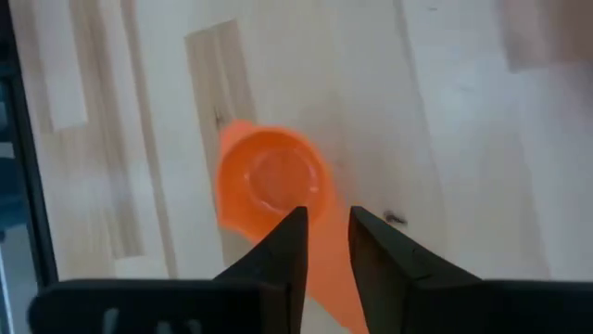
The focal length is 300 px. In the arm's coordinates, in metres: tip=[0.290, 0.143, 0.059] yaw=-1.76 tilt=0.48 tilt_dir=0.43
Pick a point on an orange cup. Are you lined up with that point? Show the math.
Orange cup: pixel (272, 172)
Going straight down, the gripper lands at: (353, 204)
Offset right in the image: about -0.046 m
Offset up in the image: about 0.019 m
Image right, in the arm's axes = (cos(yaw), sin(yaw)) = (cos(-1.76), sin(-1.76)) = (-0.188, -0.982)
Image up, in the arm's axes = (-sin(yaw), cos(yaw)) = (0.982, -0.188)
Move = offset right * image right + offset up * image up = -0.046 * (-0.188, -0.982) + 0.019 * (0.982, -0.188) = (0.027, 0.042) m
Target = tip + move = (0.290, 0.143) + (0.027, 0.042) = (0.317, 0.185) m
Distance to move = sqrt(0.027^2 + 0.042^2) = 0.050 m
Lined up (within 0.02 m)? 0.050 >= 0.02, so no
